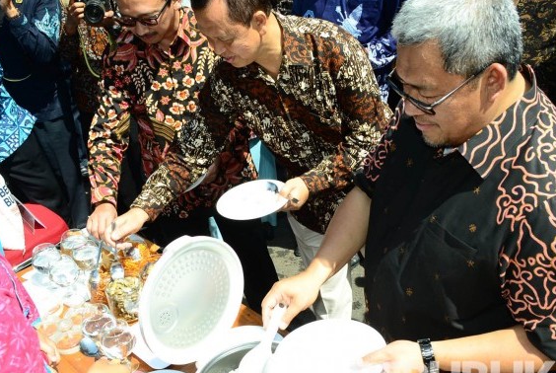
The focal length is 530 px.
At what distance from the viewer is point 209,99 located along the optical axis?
2182 millimetres

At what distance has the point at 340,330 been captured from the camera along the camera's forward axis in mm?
1187

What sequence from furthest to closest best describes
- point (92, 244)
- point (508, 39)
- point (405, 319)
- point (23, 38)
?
point (23, 38), point (92, 244), point (405, 319), point (508, 39)

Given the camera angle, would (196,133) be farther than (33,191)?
No

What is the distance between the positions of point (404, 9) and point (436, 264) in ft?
2.02

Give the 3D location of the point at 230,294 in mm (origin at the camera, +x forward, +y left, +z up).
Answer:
(1394, 127, -287)

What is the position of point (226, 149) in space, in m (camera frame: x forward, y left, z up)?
(2.39, 0.23, 0.16)

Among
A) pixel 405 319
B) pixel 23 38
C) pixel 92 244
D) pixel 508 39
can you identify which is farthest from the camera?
pixel 23 38

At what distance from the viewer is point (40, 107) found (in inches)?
129

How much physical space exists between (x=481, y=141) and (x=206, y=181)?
4.63 ft

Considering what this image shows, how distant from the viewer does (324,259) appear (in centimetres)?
161

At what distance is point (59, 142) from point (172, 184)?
159 centimetres

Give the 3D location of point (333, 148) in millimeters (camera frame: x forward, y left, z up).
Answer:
(2151, -225, 152)

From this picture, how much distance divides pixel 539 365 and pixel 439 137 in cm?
58

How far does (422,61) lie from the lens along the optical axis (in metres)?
1.22

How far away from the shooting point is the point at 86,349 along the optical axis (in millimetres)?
1589

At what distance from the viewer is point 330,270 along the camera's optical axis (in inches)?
61.9

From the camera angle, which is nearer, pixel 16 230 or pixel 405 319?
pixel 405 319

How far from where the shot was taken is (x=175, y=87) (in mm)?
2285

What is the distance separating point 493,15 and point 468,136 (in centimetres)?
28

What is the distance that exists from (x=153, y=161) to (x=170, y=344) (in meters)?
1.35

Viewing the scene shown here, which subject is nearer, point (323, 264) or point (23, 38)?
point (323, 264)

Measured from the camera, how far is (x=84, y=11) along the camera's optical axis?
2931 millimetres
